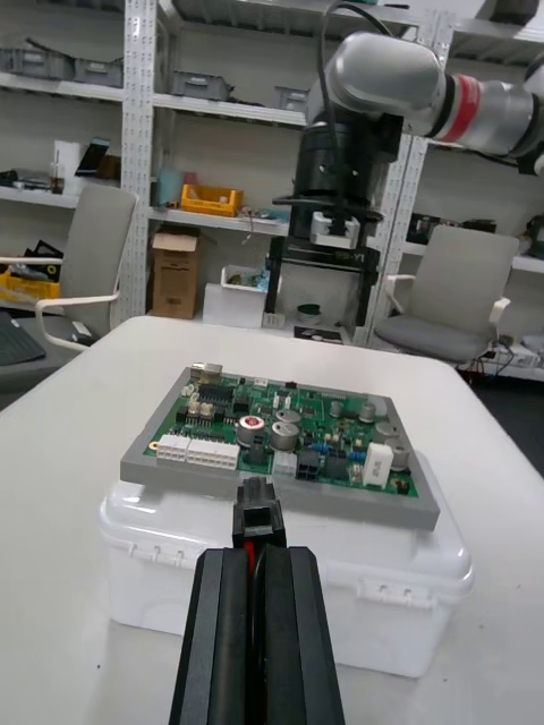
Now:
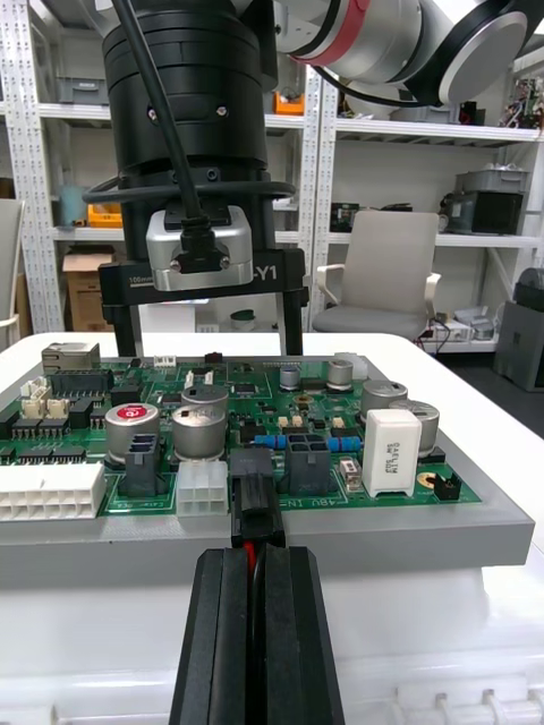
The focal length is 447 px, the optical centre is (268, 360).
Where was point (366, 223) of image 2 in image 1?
[443, 240]
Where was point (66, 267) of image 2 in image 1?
[155, 245]
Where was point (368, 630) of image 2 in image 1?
[352, 547]
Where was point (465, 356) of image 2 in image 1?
[525, 382]
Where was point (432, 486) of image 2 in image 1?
[396, 485]
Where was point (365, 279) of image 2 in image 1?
[432, 293]
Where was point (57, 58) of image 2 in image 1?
[173, 49]
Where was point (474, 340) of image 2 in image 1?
[537, 368]
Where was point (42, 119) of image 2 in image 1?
[154, 107]
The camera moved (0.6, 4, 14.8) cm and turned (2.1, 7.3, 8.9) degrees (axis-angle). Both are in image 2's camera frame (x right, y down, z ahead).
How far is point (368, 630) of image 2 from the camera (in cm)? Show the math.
Match in image 1: (352, 547)
Lens distortion: small
Without the rotation = (352, 547) rotated by (-2.1, -7.3, -8.9) degrees = (324, 552)
Parallax in y = 552 - 630 = -78 px
Pixels from centre = 552 - 360 = 192 px
Depth = (focal length × move down - pixels from centre × move ahead) / parallax = (447 × 4 - 192 × 14.8) / (-78) = (1788 - 2841.6) / (-78) = -1053.6 / (-78) = 13.5 cm
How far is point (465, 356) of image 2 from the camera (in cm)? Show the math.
Match in image 1: (525, 382)
Lens distortion: small
Without the rotation = (525, 382) rotated by (-2.1, -7.3, -8.9) degrees = (456, 363)
Parallax in x = 456 - 465 = -9 px, too small to triangulate
Depth ≈ 284.5 cm
